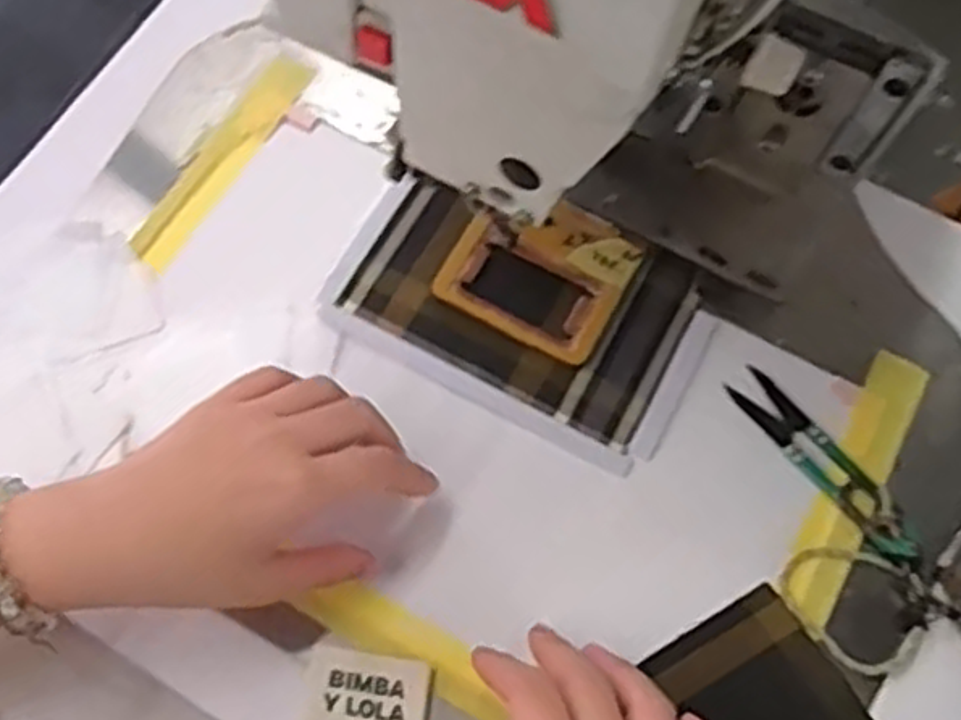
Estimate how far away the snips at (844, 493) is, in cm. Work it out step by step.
Opposite edges: (749, 371), (920, 554)
Actual size: about 11.2 cm
Apparent size = sqrt((920 - 749)^2 + (554 - 371)^2) = 250 px
Focal length: about 1000 px
Depth = focal length * actual size / apparent size = 1000 * 11.2 / 250 = 44.8 cm
